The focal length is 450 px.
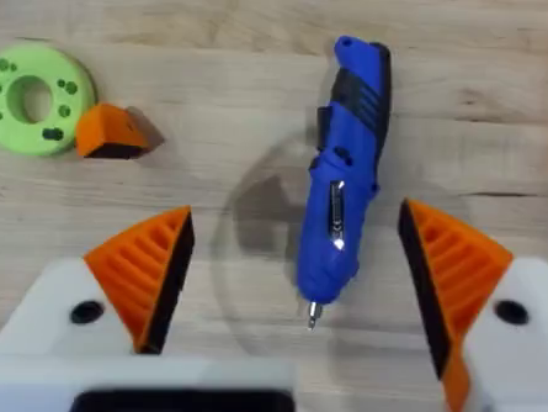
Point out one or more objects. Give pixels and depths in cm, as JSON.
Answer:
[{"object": "blue screwdriver", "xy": [342, 189], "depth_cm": 33.5}]

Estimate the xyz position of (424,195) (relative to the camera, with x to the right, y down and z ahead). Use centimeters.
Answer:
(12.6, -0.9, 37.5)

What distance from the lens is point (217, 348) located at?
1.292 ft

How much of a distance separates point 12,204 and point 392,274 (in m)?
0.328

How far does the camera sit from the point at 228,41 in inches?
14.61

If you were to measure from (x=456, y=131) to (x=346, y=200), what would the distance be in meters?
0.119

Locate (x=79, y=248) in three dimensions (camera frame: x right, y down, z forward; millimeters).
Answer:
(-166, 36, 390)

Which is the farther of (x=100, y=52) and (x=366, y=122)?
(x=100, y=52)

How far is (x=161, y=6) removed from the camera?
37.1 cm

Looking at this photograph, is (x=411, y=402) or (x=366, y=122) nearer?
(x=366, y=122)

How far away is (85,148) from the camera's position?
295 millimetres

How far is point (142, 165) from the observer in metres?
0.382

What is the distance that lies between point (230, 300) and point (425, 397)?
0.189 m

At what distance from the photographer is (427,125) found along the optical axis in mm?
371

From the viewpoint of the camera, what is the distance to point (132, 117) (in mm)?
379

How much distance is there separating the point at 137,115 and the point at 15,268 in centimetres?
16.9

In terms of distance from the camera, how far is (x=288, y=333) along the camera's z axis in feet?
1.282
